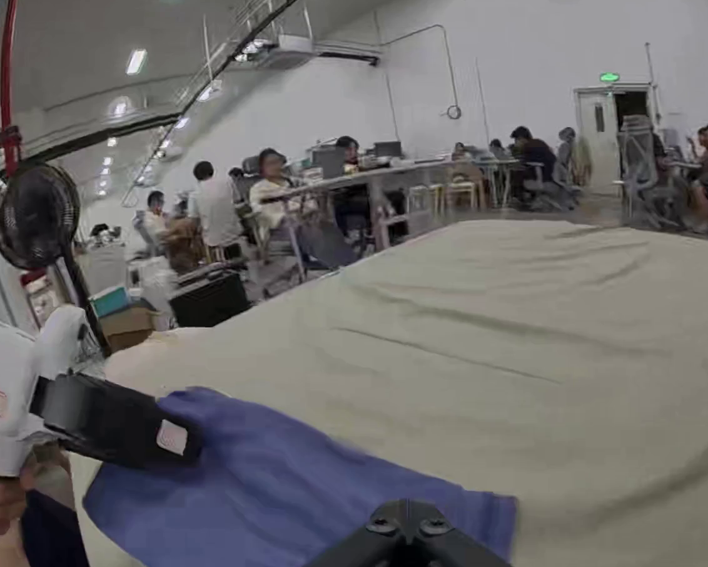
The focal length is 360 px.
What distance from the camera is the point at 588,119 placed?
17.350 ft

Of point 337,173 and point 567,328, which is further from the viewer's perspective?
point 337,173

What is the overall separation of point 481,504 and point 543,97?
760.7 centimetres

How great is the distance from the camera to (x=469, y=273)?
0.743 metres

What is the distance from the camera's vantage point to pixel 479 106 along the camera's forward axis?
267.74 inches

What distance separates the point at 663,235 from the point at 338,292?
3.312 feet

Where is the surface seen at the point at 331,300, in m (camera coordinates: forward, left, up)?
(0.764, 0.049, -0.036)

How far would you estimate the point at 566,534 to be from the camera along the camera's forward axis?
6.68 inches

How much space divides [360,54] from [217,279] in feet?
27.282

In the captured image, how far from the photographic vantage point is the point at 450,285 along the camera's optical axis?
696 mm

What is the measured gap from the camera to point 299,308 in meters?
0.764

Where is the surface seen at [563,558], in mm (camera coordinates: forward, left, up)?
(154, -134, -176)

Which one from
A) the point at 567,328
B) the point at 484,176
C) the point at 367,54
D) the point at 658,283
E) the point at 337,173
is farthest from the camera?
the point at 367,54

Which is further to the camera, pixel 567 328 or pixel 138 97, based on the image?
pixel 138 97

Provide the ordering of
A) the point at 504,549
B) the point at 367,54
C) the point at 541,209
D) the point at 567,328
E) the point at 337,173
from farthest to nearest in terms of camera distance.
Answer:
1. the point at 367,54
2. the point at 541,209
3. the point at 337,173
4. the point at 567,328
5. the point at 504,549

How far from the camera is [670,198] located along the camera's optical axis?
2.588 meters

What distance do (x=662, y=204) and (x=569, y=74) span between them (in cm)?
405.5

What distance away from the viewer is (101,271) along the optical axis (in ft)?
11.467

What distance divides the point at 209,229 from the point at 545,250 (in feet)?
9.439

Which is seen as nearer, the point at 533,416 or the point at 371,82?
the point at 533,416

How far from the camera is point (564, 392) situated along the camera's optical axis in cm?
31.4

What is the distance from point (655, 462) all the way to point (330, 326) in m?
0.527

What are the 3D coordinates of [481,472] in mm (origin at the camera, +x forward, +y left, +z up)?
(251, -104, -155)
